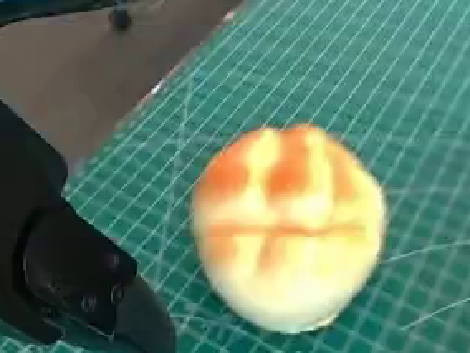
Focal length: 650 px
What's the actual width across the round golden bun located at column 288, row 224? Answer in cm.
7.6

What depth does the camera see the round golden bun located at column 288, row 224 at? Answer in cm.
23.3

